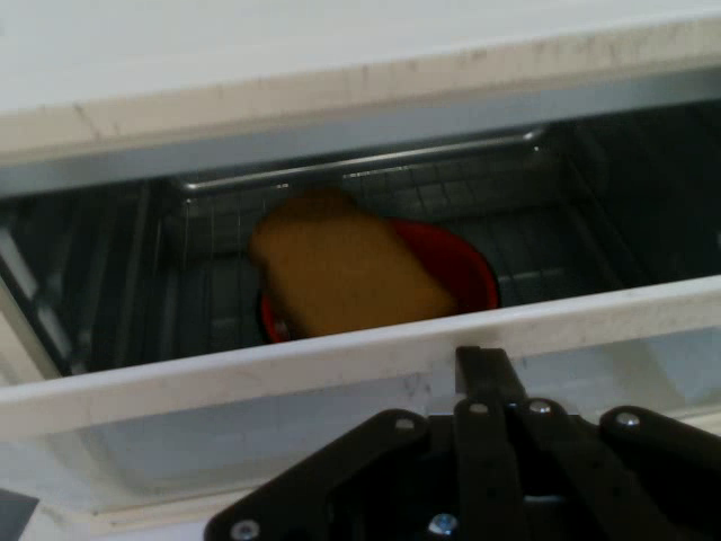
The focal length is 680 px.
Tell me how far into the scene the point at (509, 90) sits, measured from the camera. About 25.2 centimeters from the camera.
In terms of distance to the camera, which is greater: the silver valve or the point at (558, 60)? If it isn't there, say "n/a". n/a
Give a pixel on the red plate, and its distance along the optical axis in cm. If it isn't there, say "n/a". (473, 275), 44.9 centimeters
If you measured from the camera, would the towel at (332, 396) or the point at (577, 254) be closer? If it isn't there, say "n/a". n/a
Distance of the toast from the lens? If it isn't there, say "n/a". It's roughly 43.7 centimeters from the lens.
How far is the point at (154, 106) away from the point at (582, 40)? They're about 15.3 centimeters apart.
